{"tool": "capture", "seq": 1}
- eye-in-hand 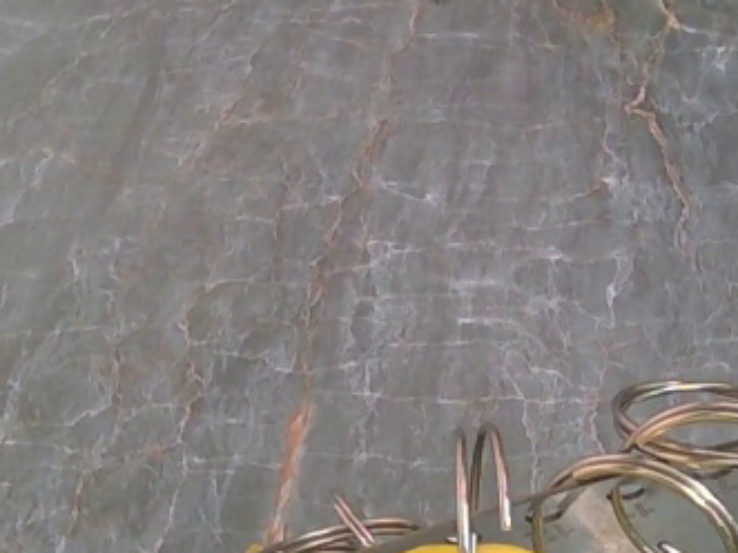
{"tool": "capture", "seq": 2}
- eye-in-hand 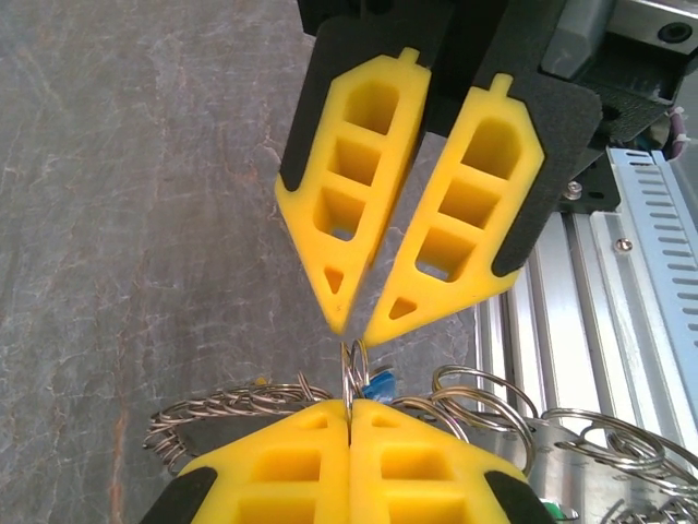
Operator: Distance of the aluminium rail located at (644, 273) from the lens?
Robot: 0.277 m
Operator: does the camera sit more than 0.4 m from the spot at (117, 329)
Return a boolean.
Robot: False
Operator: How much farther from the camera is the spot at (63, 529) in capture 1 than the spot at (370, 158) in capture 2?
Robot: 0.145 m
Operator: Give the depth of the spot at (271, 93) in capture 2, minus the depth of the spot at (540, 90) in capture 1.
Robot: 0.079 m
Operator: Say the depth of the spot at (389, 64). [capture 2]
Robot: 0.090 m
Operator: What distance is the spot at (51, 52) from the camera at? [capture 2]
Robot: 0.429 m
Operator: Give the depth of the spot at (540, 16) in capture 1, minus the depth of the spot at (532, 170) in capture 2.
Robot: 0.244 m
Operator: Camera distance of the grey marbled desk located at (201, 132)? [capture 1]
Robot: 0.316 m
